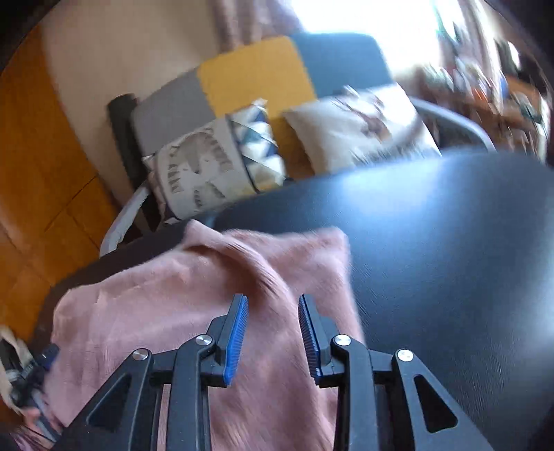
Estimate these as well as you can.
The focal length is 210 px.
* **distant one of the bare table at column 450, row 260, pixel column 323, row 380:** The bare table at column 450, row 260.
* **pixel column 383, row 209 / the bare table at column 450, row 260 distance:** 10.5 centimeters.
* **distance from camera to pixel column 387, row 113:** 55.5 centimeters.
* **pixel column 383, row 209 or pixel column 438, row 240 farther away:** Pixel column 383, row 209.
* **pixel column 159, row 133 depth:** 71.9 centimeters.
